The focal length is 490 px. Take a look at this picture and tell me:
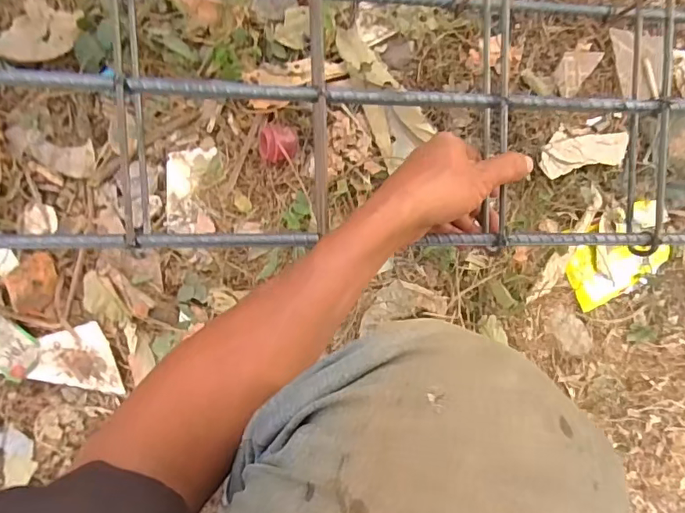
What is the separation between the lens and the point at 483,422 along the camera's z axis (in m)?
0.162

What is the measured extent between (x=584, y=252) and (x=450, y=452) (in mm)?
512

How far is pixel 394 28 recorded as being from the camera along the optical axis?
0.582m

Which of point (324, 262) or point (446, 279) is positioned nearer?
point (324, 262)

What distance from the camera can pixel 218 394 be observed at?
28.7 centimetres

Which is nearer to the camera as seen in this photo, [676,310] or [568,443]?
[568,443]

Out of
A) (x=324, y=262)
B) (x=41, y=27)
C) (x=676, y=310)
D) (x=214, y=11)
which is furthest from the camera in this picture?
(x=676, y=310)

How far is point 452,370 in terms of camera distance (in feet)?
0.580

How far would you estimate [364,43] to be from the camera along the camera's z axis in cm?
56.8

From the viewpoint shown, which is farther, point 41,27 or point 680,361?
point 680,361

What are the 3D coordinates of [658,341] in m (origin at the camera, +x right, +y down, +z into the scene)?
(0.399, 0.108, 0.606)

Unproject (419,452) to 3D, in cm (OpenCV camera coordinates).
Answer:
(2.6, 6.6, 16.1)

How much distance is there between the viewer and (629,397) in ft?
1.959

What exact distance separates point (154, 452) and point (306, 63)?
1.437ft

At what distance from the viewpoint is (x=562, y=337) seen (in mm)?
586

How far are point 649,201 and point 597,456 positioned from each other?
550mm

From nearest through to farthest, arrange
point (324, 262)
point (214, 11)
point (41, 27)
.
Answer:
point (324, 262), point (41, 27), point (214, 11)

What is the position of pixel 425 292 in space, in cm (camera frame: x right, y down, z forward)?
(9.6, 4.2, 56.2)

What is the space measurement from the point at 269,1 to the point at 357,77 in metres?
0.126

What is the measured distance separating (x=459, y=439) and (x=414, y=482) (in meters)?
0.021

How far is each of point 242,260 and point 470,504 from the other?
17.02 inches

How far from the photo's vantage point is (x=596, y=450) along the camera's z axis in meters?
0.167

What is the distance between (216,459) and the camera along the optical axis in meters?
0.279
